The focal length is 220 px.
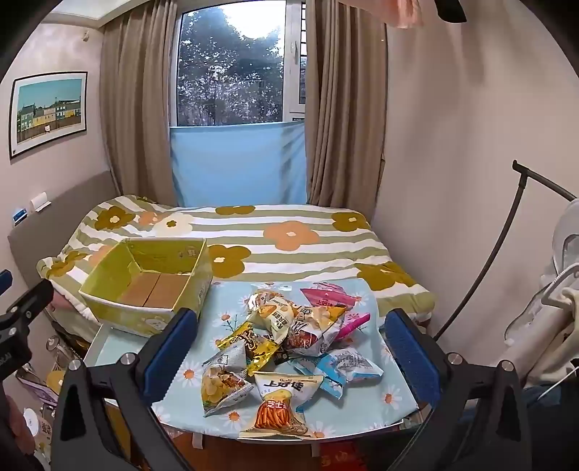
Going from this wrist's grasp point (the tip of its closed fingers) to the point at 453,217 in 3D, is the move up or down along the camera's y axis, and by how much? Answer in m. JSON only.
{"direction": "up", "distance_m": 0.172}

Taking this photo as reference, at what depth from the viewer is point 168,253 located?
55.5cm

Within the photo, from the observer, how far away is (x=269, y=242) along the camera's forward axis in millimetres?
1099

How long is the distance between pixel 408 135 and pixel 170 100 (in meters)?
1.810

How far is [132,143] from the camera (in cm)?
132.2

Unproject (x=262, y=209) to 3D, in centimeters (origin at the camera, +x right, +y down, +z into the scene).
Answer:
(-17.3, -24.0, 140.4)

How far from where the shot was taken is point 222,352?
12.36 inches

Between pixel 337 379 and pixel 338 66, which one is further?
pixel 338 66

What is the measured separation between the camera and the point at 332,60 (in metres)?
1.093

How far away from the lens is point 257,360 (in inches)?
13.56

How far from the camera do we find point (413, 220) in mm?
1143

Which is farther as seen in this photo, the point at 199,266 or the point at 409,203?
the point at 409,203

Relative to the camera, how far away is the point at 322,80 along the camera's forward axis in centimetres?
119.8

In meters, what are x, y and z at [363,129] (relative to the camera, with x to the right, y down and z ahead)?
(0.531, -0.838, 1.369)

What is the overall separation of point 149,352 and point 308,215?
130.3 centimetres

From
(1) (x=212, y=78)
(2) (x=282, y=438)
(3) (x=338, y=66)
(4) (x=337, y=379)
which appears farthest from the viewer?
(1) (x=212, y=78)

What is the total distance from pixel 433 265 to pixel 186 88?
7.092 feet

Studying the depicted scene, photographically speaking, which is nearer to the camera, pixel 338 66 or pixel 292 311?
pixel 292 311

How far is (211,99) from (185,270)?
1.563 m

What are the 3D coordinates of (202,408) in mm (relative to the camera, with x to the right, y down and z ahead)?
(-155, 287, 300)

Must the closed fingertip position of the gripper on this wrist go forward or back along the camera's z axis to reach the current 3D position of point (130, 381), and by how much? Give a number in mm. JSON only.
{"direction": "back", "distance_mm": 74}

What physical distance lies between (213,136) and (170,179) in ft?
1.580

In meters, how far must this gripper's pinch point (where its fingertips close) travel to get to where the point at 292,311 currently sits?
0.288

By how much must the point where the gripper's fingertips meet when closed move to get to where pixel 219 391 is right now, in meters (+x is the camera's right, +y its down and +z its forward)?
(-0.100, 0.167, 0.126)

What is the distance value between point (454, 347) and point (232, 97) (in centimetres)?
214.2

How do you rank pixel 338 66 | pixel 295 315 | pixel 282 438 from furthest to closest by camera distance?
pixel 338 66 → pixel 295 315 → pixel 282 438

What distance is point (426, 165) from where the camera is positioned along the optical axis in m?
0.969
